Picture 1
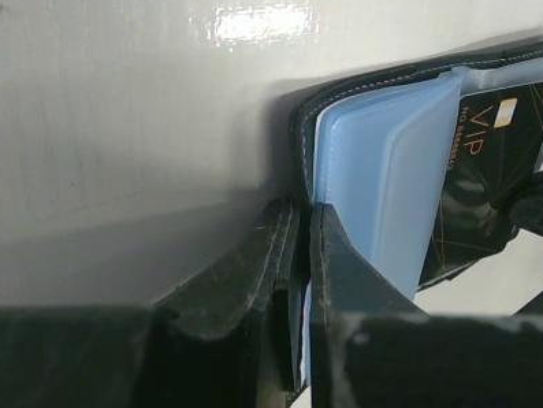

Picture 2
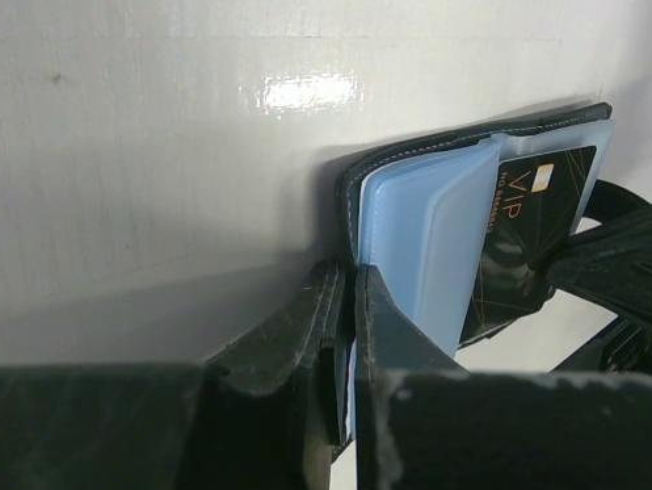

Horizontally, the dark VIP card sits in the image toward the right.
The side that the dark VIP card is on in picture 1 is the right.
